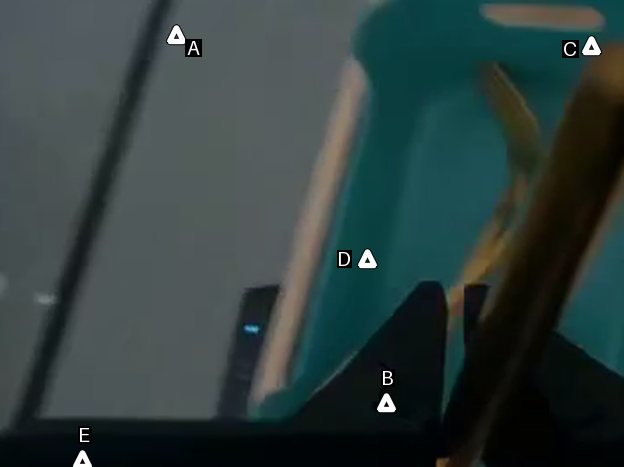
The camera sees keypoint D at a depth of 26.8 cm.
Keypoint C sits 21.8 cm from the camera.
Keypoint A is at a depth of 150.7 cm.
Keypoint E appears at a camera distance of 3.7 cm.
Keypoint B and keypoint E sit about 3.3 cm from each other.
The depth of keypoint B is 6.2 cm.
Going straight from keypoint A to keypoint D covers 138.8 cm.
